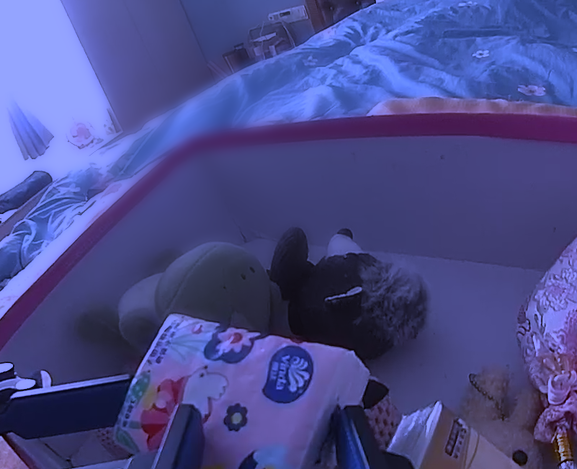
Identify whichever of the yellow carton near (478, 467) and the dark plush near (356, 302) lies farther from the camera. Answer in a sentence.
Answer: When the yellow carton near (478, 467) and the dark plush near (356, 302) are compared by camera distance, the farther is the dark plush.
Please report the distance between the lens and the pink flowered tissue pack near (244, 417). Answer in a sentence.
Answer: From the lens, the pink flowered tissue pack near (244, 417) is about 11.6cm away.
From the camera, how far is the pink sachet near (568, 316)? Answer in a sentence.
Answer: Relative to the camera, the pink sachet near (568, 316) sits at a depth of 14.9cm.
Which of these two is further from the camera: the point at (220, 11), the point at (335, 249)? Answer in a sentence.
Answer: Of the two, the point at (220, 11) and the point at (335, 249), the farther is the point at (220, 11).
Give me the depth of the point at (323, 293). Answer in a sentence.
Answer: From the viewpoint of this photo, the point at (323, 293) is 21.6cm away.
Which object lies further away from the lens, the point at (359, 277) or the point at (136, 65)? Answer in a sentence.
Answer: Measured from the camera, the farther of the point at (359, 277) and the point at (136, 65) is the point at (136, 65).
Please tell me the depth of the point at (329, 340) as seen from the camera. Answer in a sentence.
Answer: The camera sees the point at (329, 340) at a depth of 21.2cm.
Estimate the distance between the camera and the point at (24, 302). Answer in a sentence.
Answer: The depth of the point at (24, 302) is 22.7cm.
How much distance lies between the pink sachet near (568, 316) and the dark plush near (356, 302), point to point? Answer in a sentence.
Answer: A string stretched from the pink sachet near (568, 316) to the dark plush near (356, 302) would measure 9.6cm.
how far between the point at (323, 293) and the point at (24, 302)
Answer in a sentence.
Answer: A straight line from the point at (323, 293) to the point at (24, 302) would be 17.4cm long.
